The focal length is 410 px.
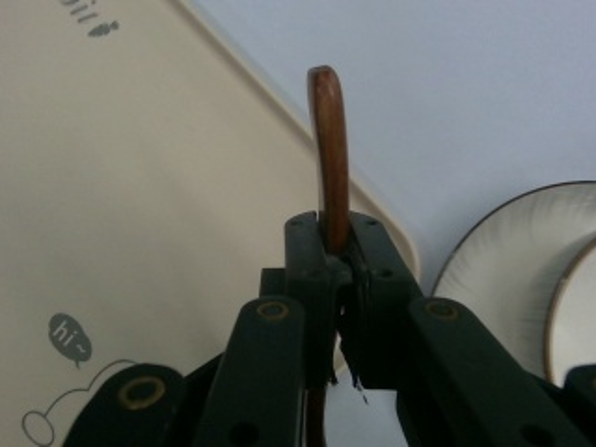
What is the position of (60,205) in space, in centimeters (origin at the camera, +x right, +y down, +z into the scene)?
(-14.3, -1.1, 24.2)

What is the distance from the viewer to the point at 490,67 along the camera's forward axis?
0.822 ft

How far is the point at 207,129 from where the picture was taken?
24.5cm

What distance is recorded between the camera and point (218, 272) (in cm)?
23.3

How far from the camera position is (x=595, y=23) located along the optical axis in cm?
25.3

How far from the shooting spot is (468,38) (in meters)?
0.25

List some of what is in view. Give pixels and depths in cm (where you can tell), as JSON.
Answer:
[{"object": "brown wooden spoon", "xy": [330, 148]}, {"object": "white plate", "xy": [498, 280], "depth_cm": 22.1}]

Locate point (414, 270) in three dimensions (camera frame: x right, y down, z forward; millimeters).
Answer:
(64, 26, 223)

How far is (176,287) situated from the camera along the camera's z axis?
9.17 inches

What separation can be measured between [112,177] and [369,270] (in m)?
0.21

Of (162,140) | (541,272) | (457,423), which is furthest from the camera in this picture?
(162,140)

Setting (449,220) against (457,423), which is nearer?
(457,423)

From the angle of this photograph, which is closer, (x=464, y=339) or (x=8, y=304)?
(x=464, y=339)

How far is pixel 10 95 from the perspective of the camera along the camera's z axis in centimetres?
25.2

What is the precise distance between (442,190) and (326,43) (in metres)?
0.12

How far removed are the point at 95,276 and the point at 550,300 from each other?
0.26 metres

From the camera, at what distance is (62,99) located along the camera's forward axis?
251mm

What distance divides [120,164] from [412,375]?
22.2 cm
